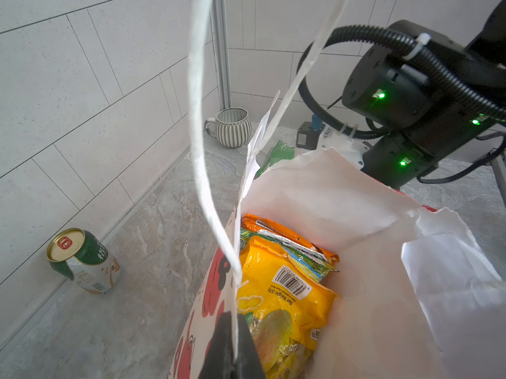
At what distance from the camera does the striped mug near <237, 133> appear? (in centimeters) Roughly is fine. The camera is 59 cm from the striped mug near <237, 133>.
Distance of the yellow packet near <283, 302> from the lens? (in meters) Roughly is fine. I'd say 0.25 m.
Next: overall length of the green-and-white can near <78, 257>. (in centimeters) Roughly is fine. close to 12 cm
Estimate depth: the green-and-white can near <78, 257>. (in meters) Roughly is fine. Roughly 0.31 m.
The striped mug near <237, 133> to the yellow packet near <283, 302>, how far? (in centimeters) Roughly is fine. Roughly 45 cm in a straight line.
